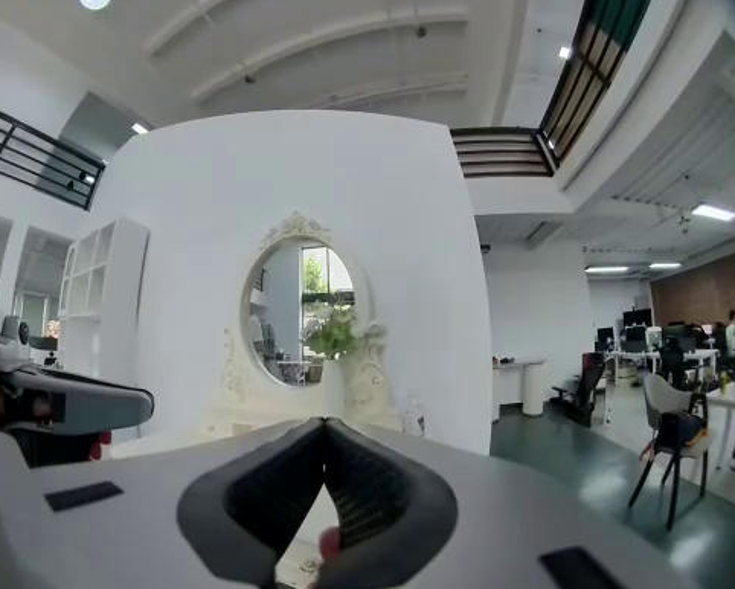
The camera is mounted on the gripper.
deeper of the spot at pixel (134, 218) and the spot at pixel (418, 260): The spot at pixel (134, 218)
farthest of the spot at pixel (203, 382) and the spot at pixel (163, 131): The spot at pixel (163, 131)
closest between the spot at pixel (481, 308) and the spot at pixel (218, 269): The spot at pixel (481, 308)
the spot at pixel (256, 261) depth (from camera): 0.84 m
